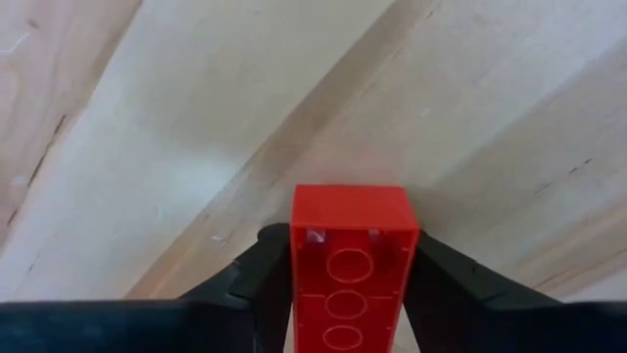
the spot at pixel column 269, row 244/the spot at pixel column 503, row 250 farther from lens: the spot at pixel column 503, row 250
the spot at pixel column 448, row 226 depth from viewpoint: 10.3 centimetres
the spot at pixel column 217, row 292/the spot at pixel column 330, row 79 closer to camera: the spot at pixel column 217, row 292
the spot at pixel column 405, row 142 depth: 8.9 centimetres
